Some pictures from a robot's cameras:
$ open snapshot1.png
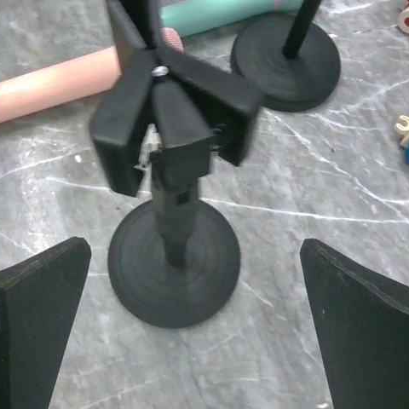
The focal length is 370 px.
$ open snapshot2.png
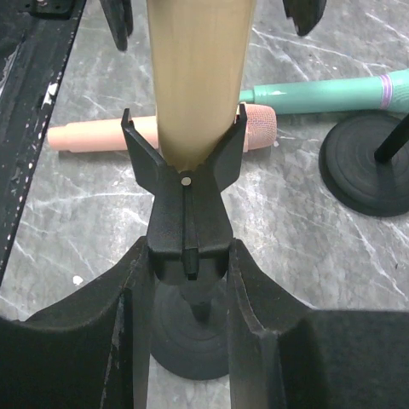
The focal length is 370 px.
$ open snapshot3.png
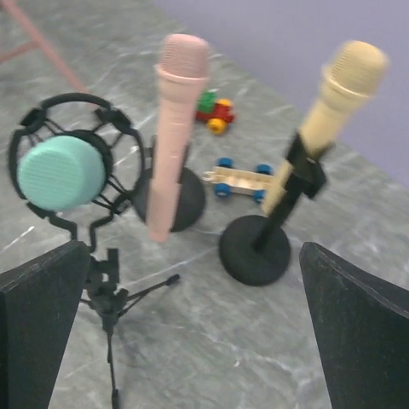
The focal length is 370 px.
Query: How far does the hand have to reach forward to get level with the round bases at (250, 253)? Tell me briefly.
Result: Close to 211 mm.
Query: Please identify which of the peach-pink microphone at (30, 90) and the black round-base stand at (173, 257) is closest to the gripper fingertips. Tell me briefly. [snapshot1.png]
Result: It would be the black round-base stand.
